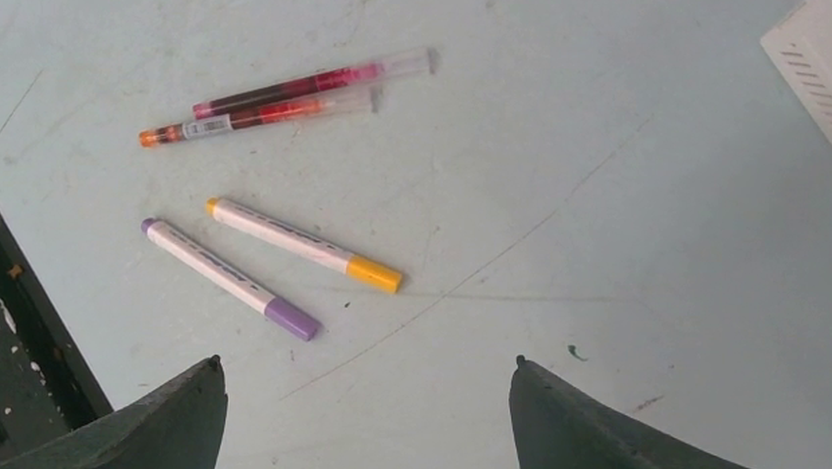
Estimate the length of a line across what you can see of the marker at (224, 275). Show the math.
True span: about 12.4 cm
Opposite edges: (142, 222), (315, 334)
Span in pixels = sqrt((315 - 142)^2 + (334 - 222)^2) = 206 px
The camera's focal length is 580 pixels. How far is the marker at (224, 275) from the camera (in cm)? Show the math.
Distance = focal length * true span / span in pixels = 580 * 12.4 / 206 = 34.9 cm
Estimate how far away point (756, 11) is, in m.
0.31
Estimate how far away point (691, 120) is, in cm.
31.5
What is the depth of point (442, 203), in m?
0.33
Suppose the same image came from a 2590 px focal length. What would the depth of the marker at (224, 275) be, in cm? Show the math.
Distance = focal length * true span / span in pixels = 2590 * 12.4 / 206 = 155.9 cm
